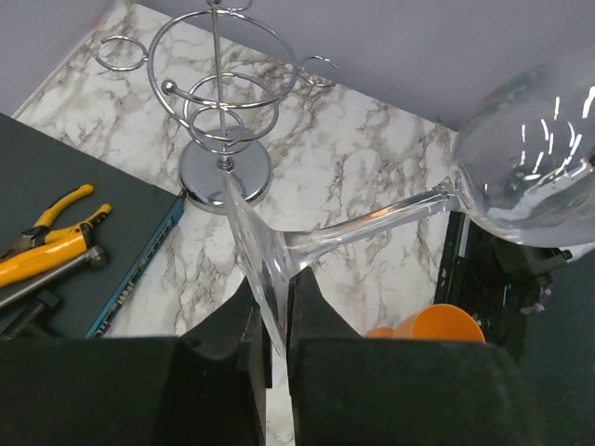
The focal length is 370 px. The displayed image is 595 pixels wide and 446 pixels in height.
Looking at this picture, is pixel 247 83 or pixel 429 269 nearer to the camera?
pixel 429 269

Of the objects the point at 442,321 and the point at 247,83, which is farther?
the point at 247,83

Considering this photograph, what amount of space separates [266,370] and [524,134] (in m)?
0.107

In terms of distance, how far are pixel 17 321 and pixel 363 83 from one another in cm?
66.1

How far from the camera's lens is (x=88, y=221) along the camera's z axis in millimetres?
457

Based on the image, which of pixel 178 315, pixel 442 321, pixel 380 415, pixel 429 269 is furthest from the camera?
pixel 429 269

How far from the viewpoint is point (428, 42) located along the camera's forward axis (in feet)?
1.970

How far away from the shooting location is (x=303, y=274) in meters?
0.127

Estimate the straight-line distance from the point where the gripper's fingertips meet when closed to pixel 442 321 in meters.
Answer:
0.303

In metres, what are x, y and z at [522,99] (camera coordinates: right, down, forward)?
(0.072, -0.041, 0.116)

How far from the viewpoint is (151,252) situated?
0.495 meters

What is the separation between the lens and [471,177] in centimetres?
12.7

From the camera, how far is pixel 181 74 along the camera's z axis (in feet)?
2.115

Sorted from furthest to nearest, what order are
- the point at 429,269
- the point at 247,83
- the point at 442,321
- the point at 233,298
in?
1. the point at 247,83
2. the point at 429,269
3. the point at 442,321
4. the point at 233,298

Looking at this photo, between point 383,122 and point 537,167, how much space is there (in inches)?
23.81

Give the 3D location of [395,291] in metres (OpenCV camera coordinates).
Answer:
(0.146, 0.098, 0.558)

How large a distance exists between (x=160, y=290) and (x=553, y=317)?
2.000 feet

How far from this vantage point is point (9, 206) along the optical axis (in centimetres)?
46.0

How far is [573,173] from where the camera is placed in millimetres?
110

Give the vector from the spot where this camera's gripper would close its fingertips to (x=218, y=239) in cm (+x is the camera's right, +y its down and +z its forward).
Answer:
(-11.4, -0.2, 39.1)

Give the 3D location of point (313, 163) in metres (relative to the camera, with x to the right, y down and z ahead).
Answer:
(0.022, -0.110, 0.622)

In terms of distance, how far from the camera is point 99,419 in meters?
0.029

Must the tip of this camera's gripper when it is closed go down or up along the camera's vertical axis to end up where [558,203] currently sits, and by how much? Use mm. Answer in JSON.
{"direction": "up", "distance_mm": 26}

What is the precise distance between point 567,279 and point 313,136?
49.9 centimetres

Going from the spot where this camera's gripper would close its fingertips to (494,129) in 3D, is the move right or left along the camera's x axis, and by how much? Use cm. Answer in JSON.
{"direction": "right", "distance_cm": 7.1}

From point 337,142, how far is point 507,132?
0.544 m

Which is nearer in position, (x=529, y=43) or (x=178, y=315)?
(x=178, y=315)
